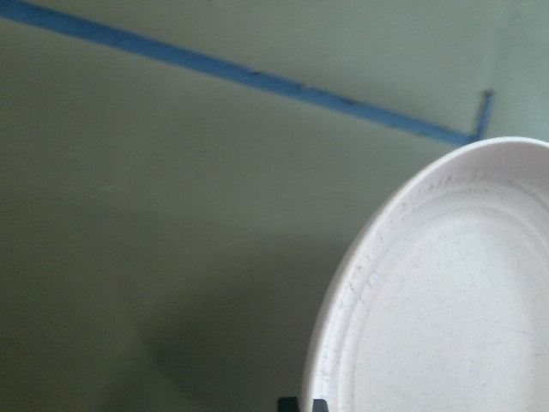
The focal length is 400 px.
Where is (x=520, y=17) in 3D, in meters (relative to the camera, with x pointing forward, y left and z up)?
(0.279, -0.173, 0.134)

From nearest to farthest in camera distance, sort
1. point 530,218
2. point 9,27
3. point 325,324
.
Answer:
point 325,324
point 9,27
point 530,218

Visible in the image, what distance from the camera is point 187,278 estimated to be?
0.691 feet

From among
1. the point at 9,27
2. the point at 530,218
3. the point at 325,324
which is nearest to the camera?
the point at 325,324

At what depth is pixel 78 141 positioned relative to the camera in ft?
0.632

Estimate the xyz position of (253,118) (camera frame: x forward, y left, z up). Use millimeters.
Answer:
(220, 12, 50)

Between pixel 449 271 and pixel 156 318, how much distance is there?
0.152 metres

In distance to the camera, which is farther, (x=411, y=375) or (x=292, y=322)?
(x=292, y=322)

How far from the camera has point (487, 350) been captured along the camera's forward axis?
0.212m

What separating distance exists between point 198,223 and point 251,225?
0.096 ft

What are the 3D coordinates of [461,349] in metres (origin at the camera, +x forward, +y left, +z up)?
(0.206, -0.096, -0.073)

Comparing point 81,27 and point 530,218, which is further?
point 530,218

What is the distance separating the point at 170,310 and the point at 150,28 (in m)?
0.144

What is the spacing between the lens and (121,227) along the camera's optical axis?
0.200 metres

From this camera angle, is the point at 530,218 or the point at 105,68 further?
the point at 530,218

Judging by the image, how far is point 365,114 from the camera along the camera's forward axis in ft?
0.795

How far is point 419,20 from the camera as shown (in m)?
0.253

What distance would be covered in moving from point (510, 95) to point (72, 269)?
0.979ft

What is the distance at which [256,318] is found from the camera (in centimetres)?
22.3

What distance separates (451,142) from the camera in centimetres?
26.5

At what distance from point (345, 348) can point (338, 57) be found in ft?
0.528

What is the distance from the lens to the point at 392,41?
24.7cm

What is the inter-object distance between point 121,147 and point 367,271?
134 millimetres
